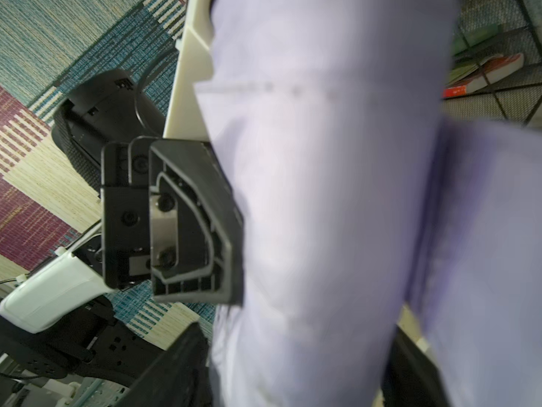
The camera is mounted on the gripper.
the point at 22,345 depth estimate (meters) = 0.32
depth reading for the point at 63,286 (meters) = 0.28
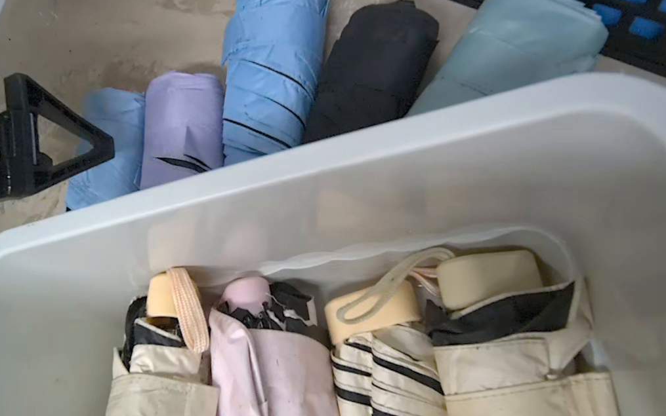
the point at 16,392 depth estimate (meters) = 0.20
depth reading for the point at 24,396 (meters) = 0.20
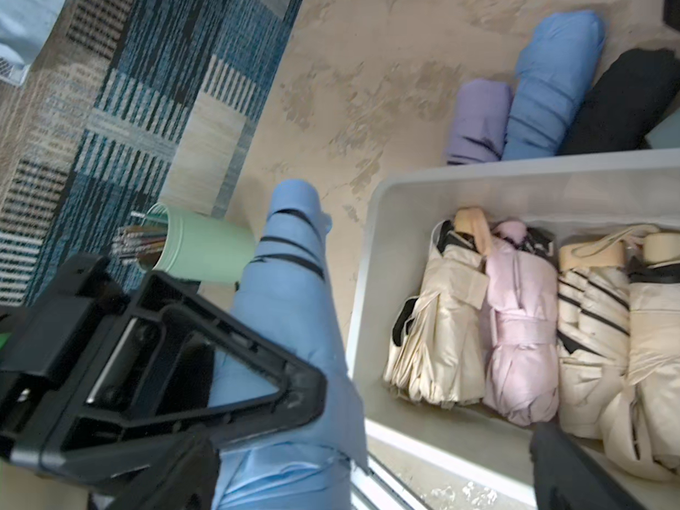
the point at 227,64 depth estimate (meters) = 0.77
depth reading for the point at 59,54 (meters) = 0.60
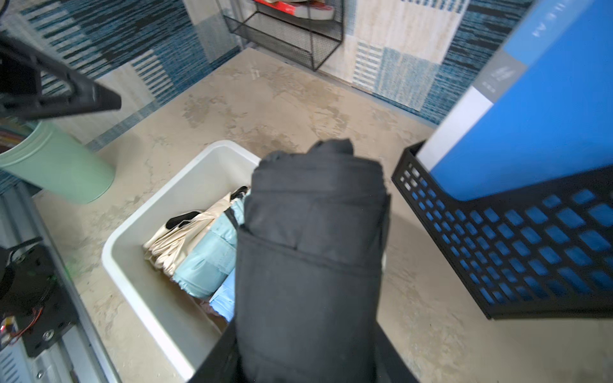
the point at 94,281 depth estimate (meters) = 0.40
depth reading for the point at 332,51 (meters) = 0.55
